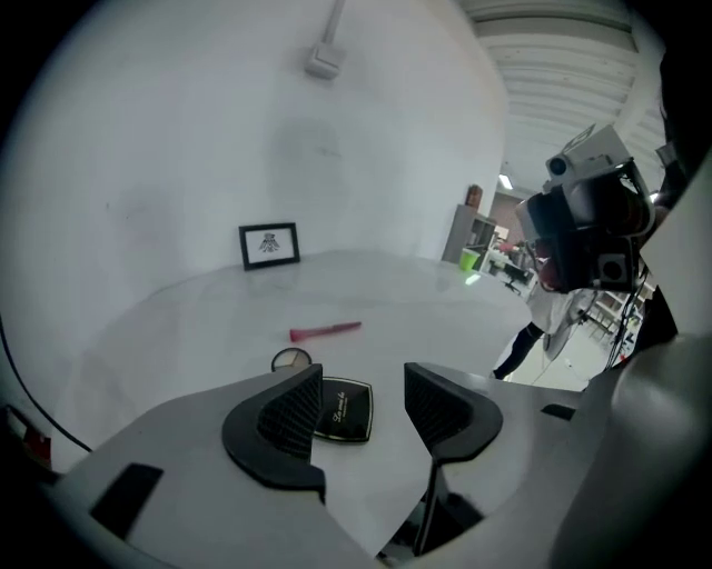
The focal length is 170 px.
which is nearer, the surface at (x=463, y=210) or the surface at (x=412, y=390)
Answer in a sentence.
The closer one is the surface at (x=412, y=390).

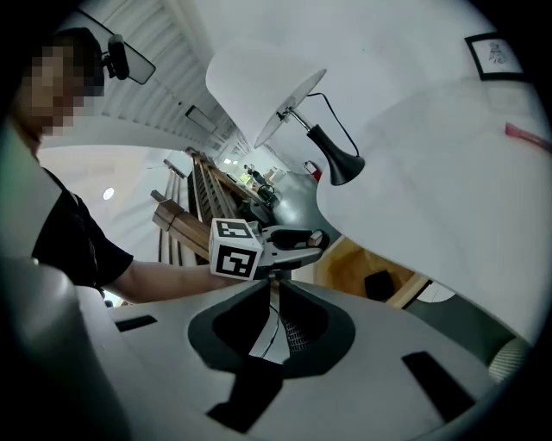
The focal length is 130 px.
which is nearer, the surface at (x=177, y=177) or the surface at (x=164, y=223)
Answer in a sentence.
The closer one is the surface at (x=164, y=223).

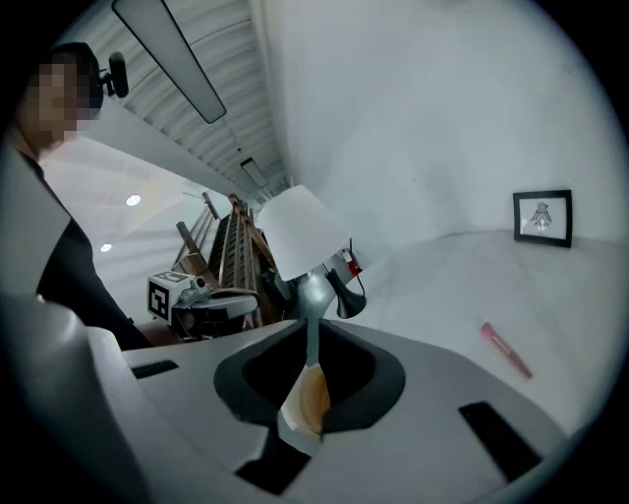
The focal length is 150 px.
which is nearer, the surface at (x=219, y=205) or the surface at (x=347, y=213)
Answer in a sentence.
The closer one is the surface at (x=347, y=213).

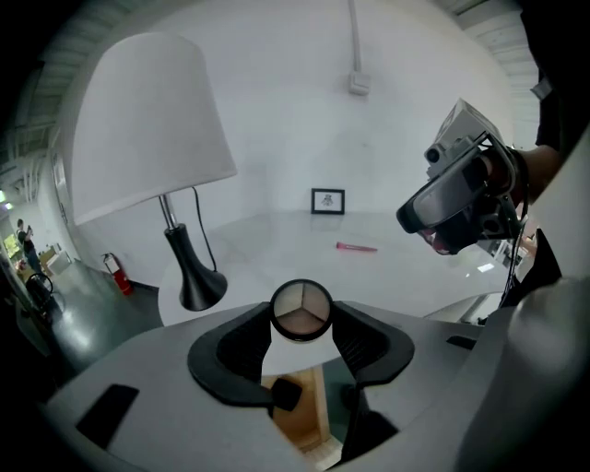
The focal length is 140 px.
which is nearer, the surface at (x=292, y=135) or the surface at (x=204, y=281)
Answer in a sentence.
The closer one is the surface at (x=204, y=281).

